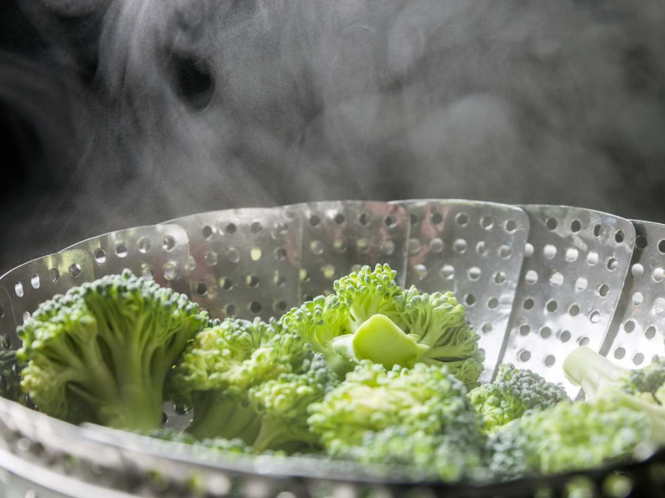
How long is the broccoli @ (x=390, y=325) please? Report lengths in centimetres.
6.1
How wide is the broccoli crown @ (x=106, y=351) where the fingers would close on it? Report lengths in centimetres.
5.4
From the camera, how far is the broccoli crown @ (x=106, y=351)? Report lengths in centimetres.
30.5
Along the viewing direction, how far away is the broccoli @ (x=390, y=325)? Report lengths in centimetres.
33.4
